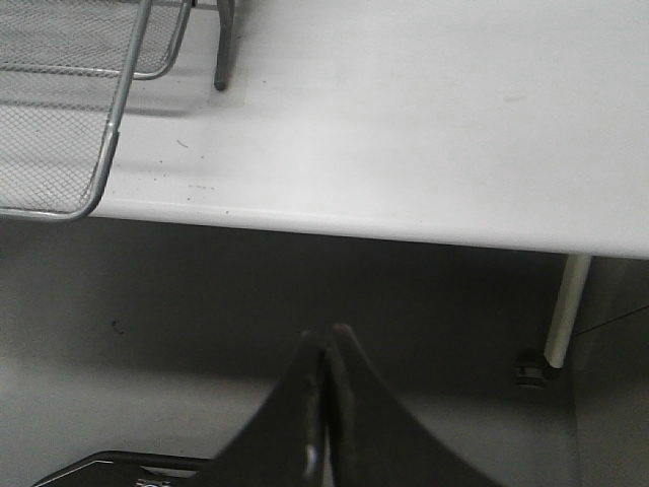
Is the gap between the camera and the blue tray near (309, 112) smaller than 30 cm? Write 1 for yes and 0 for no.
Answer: This image doesn't seem to have a blue tray in it.
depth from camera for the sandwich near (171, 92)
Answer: I don't see any sandwich in this image.
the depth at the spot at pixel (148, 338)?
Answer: The depth is 106.3 cm.
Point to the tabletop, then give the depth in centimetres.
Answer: (426, 133), 40.3 cm
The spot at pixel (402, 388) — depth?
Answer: Somewhere near 101.0 cm.
